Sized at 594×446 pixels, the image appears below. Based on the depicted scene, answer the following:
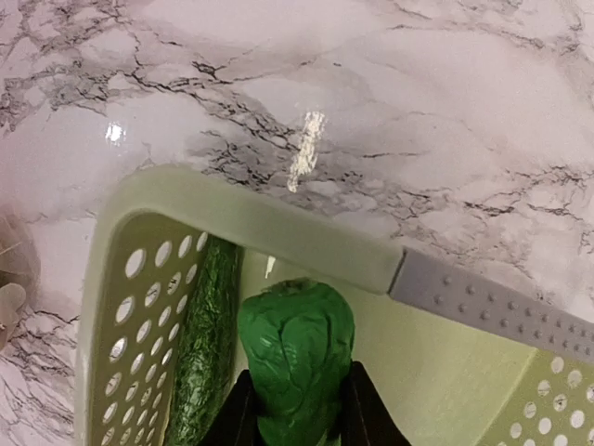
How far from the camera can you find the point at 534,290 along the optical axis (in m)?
0.139

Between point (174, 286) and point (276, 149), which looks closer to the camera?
point (174, 286)

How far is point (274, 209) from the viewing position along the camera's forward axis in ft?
0.202

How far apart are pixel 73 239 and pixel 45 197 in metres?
0.034

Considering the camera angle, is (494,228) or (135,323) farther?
(494,228)

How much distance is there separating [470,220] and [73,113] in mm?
223

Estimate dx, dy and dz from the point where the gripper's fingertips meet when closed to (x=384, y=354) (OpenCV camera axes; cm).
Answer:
(4.7, 1.5, 5.3)

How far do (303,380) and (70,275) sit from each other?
16.1cm

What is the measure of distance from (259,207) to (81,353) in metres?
0.064

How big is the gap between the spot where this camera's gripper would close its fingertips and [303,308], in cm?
3.6

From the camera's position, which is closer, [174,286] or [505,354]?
[174,286]

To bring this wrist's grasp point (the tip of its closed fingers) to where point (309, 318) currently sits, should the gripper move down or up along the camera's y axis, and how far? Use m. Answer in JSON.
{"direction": "up", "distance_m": 0.029}

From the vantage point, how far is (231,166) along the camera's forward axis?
14.6 centimetres

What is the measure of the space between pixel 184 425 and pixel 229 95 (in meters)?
0.158

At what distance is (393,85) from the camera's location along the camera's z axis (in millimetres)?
137

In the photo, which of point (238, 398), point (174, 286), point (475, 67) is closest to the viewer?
point (238, 398)

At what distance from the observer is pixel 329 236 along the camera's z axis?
61 millimetres

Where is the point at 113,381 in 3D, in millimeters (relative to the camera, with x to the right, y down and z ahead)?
(-57, 52, 85)

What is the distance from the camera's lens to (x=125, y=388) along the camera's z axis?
0.312 ft

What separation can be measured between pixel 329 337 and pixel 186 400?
0.302 feet

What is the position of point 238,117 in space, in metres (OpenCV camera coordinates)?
(-0.024, -0.048, 0.144)

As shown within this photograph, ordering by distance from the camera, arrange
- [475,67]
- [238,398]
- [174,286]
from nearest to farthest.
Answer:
[238,398] < [174,286] < [475,67]

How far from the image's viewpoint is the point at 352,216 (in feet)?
0.471

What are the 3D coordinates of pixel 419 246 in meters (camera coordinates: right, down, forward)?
(0.061, 0.012, 0.143)

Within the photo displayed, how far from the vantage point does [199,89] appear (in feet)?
0.473

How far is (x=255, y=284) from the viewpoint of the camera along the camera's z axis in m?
0.147

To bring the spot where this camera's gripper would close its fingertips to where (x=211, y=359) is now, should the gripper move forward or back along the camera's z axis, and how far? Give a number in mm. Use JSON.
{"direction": "forward", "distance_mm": 32}
